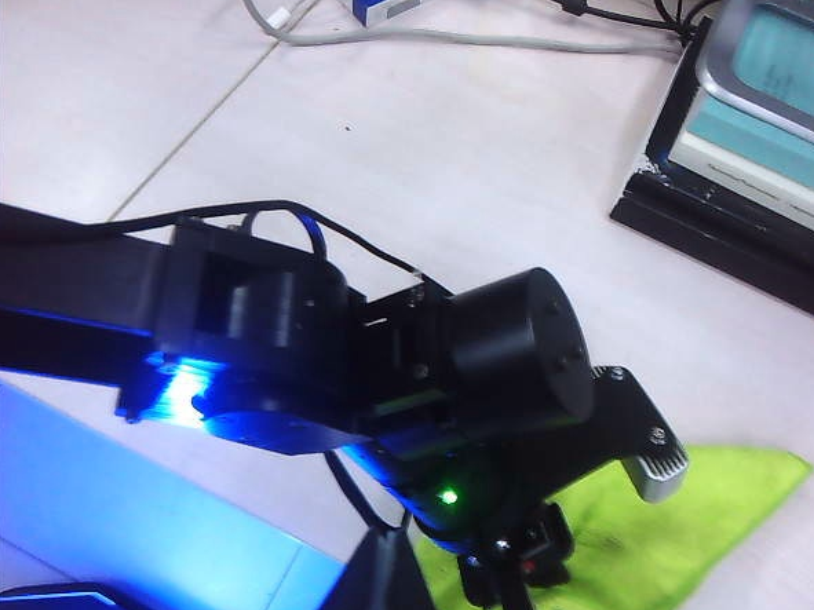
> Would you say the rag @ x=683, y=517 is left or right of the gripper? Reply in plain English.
To grasp the rag @ x=683, y=517, the jaws have to slide right.
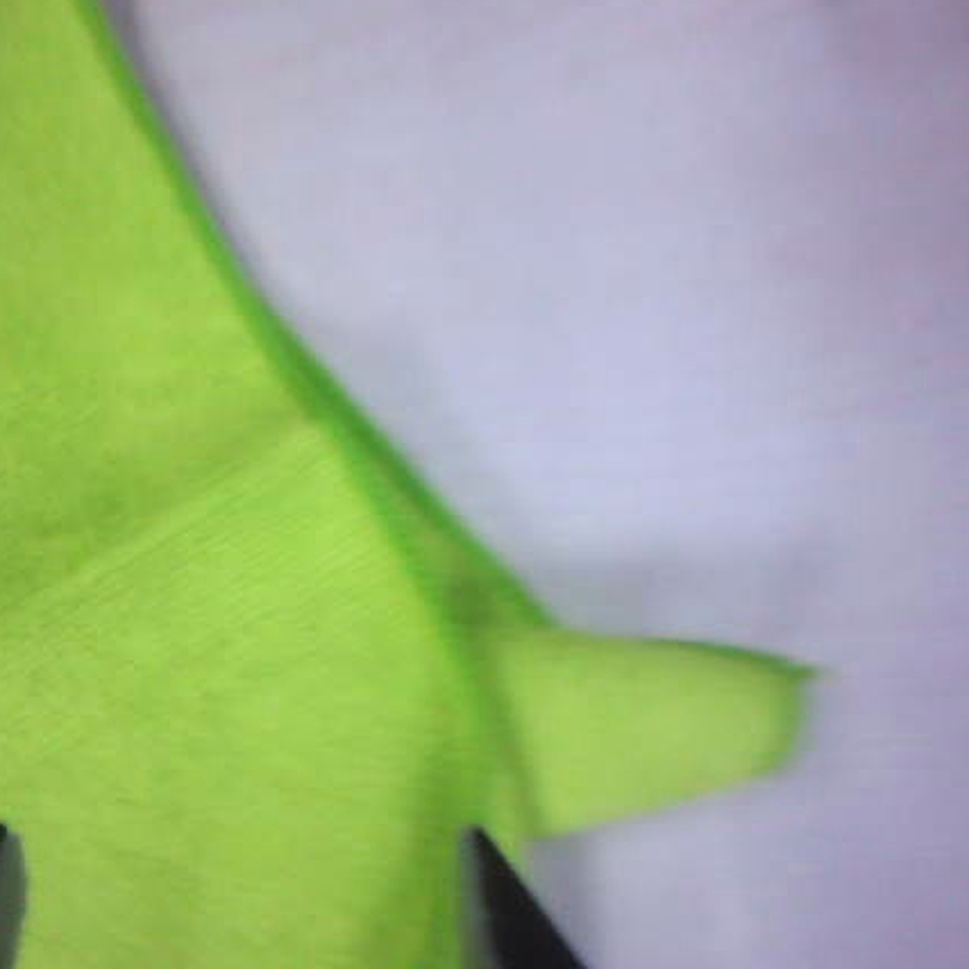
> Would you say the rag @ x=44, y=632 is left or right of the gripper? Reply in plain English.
To grasp the rag @ x=44, y=632, the jaws have to slide left.
